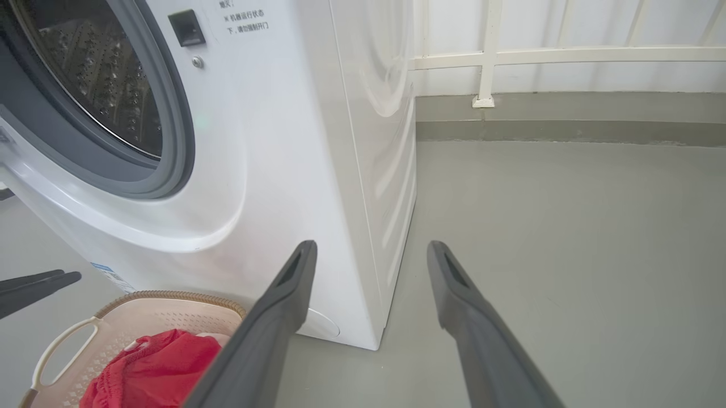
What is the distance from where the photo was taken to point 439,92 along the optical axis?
0.941 m

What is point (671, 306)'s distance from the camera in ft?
1.364

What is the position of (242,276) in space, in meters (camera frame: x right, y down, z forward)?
(-0.155, 0.094, 0.364)

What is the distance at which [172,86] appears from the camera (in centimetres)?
22.1

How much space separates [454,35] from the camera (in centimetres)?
81.2

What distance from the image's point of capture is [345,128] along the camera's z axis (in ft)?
0.736

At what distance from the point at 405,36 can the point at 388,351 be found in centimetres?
48.1

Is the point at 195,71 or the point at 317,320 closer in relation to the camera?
the point at 195,71

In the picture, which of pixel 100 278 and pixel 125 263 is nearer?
pixel 125 263

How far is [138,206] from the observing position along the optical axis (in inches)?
14.14

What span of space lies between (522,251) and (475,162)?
33.6 cm

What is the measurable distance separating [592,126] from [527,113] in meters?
0.175

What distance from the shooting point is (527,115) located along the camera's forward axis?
0.818 m

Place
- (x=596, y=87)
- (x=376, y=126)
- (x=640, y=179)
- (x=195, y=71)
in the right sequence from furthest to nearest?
(x=596, y=87)
(x=640, y=179)
(x=376, y=126)
(x=195, y=71)

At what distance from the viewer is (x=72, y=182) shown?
36.8cm

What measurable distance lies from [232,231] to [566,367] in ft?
1.572

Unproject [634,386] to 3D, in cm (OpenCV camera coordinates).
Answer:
(36.3, 24.2, 34.7)

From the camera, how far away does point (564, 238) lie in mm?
556

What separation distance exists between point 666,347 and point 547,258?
0.658ft

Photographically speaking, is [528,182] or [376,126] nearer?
[376,126]

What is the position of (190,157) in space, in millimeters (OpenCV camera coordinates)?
(-170, -47, 274)

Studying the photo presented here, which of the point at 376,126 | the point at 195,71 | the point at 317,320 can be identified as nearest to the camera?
the point at 195,71

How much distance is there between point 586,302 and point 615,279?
0.270 feet
